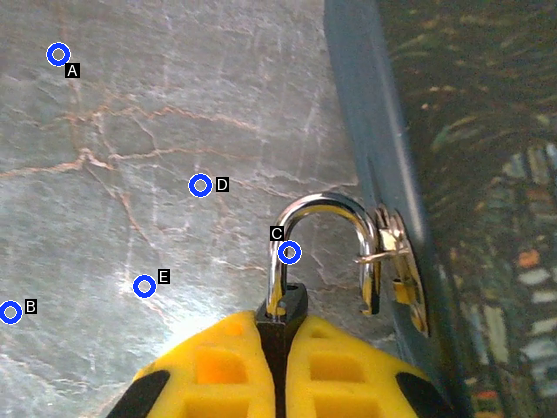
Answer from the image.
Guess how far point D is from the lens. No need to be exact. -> 128 mm
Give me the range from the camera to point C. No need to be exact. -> 126 mm
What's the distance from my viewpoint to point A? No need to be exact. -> 132 mm
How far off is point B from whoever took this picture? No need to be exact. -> 139 mm
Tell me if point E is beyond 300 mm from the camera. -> Nope
